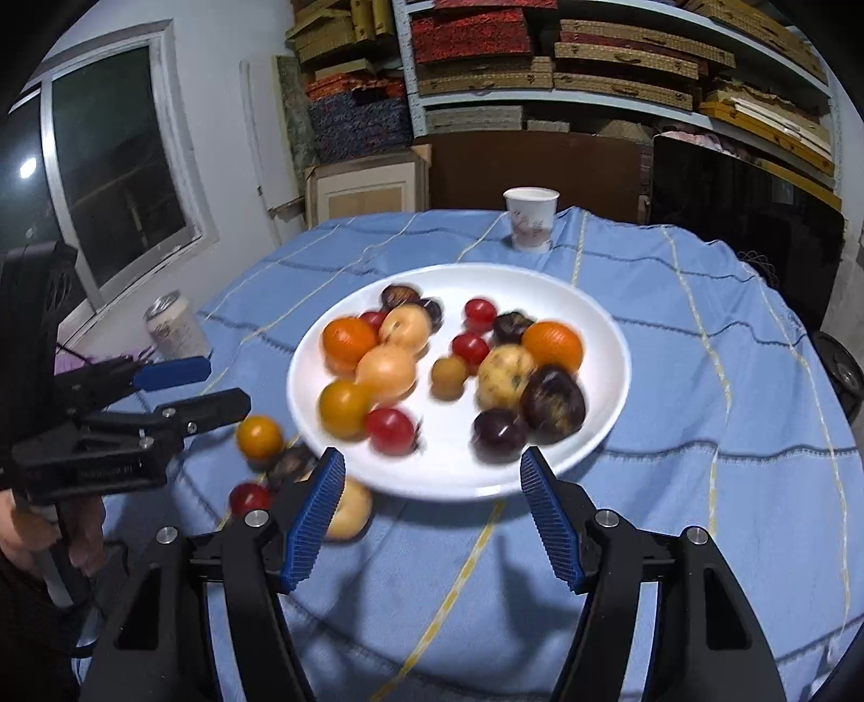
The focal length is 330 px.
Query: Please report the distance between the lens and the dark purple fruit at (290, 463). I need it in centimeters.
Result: 19.3 centimeters
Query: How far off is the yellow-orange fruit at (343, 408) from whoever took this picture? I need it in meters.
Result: 0.198 meters
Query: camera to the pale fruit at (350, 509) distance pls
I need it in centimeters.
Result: 16.2 centimeters
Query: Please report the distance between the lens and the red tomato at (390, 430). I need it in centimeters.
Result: 19.6 centimeters
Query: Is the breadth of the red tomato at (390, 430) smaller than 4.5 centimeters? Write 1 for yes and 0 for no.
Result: 1
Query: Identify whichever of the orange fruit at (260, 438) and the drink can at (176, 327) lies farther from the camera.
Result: the drink can
